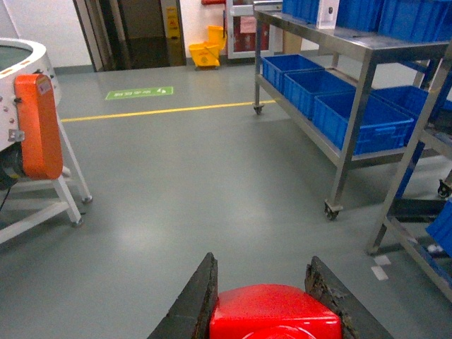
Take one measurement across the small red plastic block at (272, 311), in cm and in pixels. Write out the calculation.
Real size ~ 3.0 cm
Endpoints: (213, 311), (331, 311)
Size in the image = 331 - 213 = 118 px
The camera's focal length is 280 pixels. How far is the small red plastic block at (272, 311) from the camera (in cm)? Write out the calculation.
Distance from the camera = focal length * real size / size in the image = 280 * 3.0 / 118 = 7.1 cm
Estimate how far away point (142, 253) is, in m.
1.398
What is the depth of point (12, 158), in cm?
113.9
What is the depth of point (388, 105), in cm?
148.3
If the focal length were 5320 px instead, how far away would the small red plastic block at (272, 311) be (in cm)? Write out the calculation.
Distance from the camera = focal length * real size / size in the image = 5320 * 3.0 / 118 = 135.3 cm
